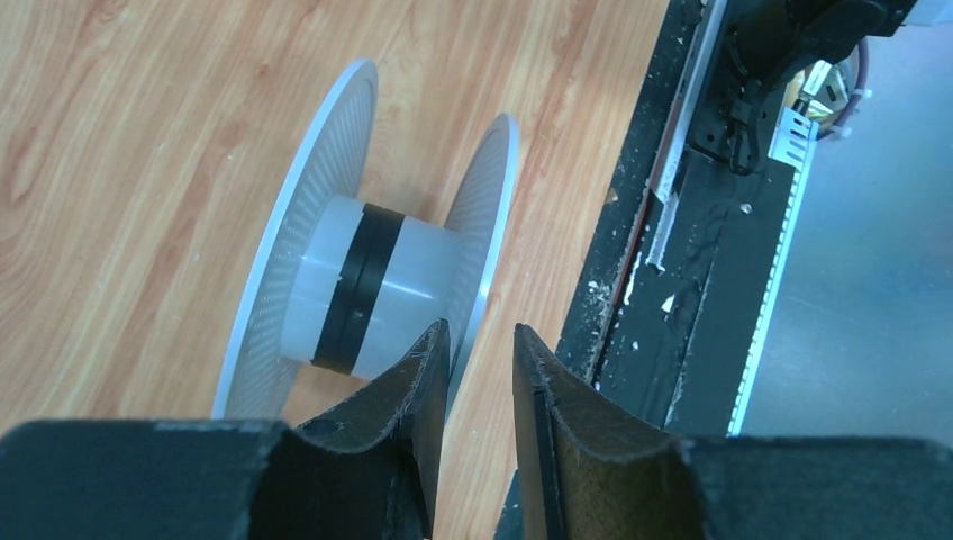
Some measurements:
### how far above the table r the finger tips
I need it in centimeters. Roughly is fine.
19 centimetres

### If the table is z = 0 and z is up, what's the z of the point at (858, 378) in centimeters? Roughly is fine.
0 centimetres

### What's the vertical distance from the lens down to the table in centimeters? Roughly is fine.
34 centimetres

